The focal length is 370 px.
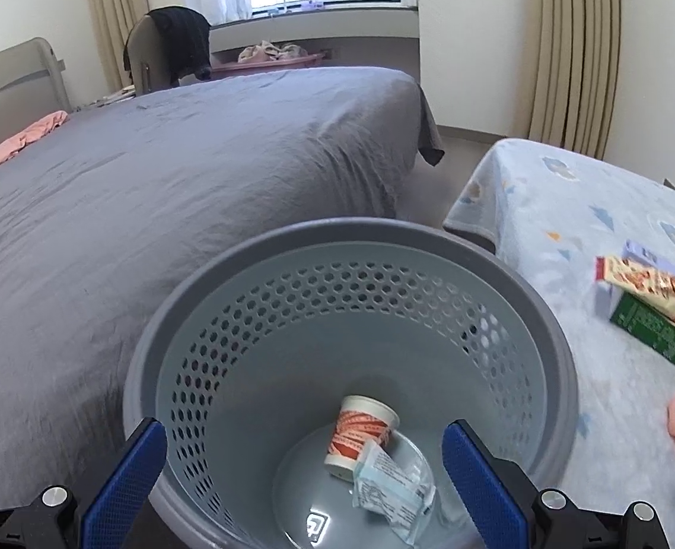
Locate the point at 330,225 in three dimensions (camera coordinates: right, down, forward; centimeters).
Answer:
(-0.6, -4.0, 29.5)

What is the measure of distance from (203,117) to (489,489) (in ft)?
2.419

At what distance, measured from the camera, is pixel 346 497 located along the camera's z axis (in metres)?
0.336

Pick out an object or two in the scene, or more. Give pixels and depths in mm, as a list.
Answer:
- grey basket [557,351]: 177 mm

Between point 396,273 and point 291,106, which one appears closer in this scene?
point 396,273

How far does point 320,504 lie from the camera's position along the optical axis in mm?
330

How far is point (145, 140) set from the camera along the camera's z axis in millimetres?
565

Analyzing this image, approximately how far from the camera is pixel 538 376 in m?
0.189

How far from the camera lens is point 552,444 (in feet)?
0.443

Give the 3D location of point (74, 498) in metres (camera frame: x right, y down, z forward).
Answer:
(-0.059, 0.049, 0.054)

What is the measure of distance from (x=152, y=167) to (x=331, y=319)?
0.314 m

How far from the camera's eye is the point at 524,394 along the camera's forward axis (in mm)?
202

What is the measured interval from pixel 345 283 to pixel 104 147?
618 mm

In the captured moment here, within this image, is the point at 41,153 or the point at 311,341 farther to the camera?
the point at 41,153

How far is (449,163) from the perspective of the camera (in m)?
1.636

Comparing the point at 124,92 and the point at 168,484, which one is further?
the point at 124,92

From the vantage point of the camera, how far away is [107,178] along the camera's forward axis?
1.381 ft

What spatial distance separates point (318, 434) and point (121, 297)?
280mm
